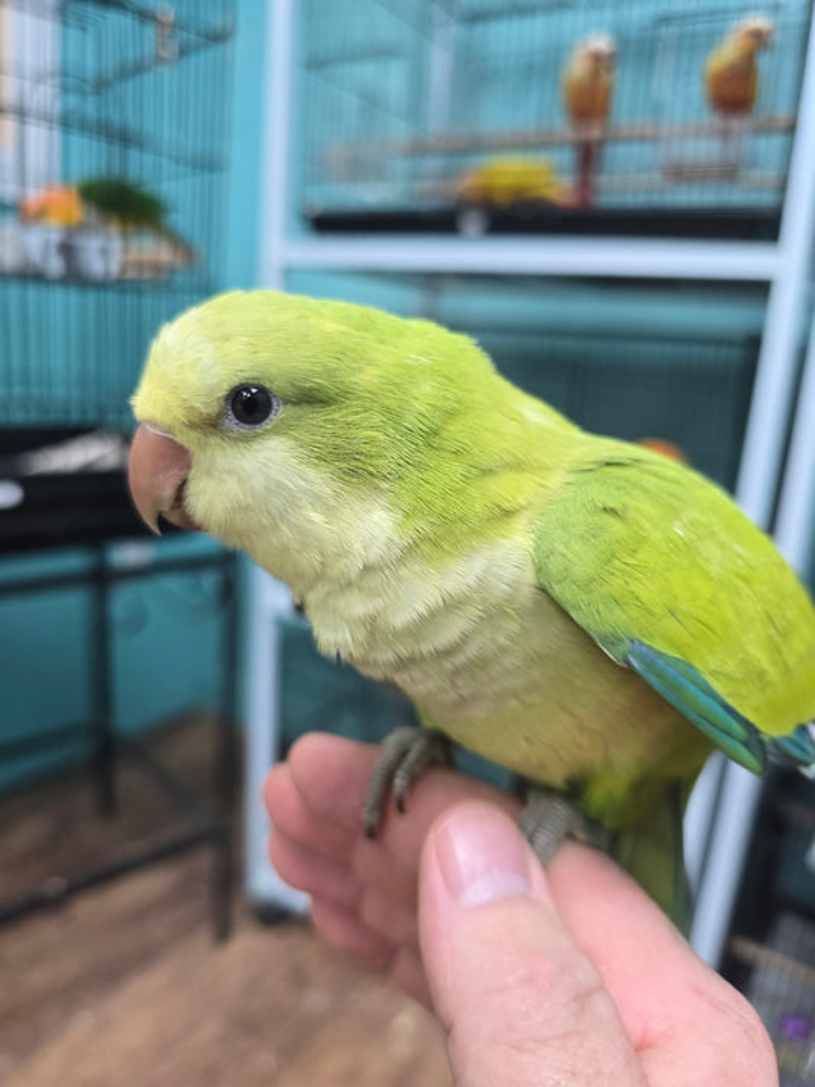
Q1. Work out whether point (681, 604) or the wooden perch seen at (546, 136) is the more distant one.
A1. wooden perch seen at (546, 136)

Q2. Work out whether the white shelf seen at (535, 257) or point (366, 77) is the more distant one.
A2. point (366, 77)

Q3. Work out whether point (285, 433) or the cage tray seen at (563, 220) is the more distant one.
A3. cage tray seen at (563, 220)

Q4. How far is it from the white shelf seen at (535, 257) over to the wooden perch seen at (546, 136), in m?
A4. 0.23

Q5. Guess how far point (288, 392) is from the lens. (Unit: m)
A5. 0.87

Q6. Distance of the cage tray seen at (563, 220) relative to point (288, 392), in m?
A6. 0.76

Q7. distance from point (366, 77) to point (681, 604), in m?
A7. 1.50

